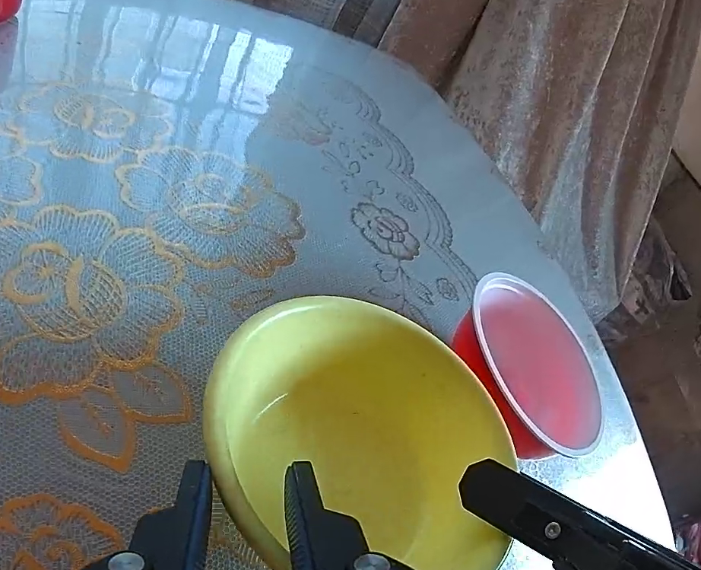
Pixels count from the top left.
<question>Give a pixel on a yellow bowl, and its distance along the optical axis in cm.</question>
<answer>(356, 429), 18 centimetres</answer>
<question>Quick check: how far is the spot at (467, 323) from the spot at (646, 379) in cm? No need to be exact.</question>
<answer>211</answer>
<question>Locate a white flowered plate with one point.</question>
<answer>not in view</answer>
